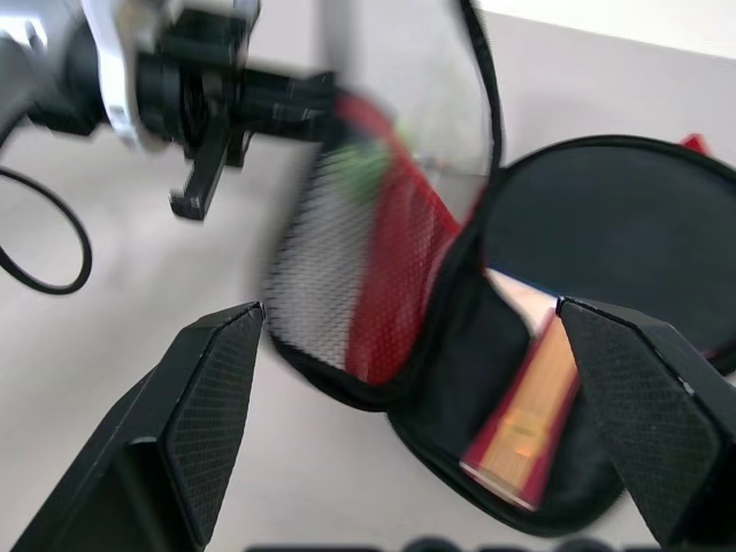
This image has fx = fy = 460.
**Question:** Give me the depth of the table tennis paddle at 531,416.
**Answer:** Roughly 22.3 centimetres.

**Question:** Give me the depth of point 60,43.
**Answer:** Roughly 18.2 centimetres.

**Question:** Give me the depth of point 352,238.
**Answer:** Roughly 19.8 centimetres.

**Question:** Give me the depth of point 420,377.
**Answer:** Roughly 23.8 centimetres.

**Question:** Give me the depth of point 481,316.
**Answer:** Roughly 25.4 centimetres.

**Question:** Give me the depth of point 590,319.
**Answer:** Roughly 9.3 centimetres.

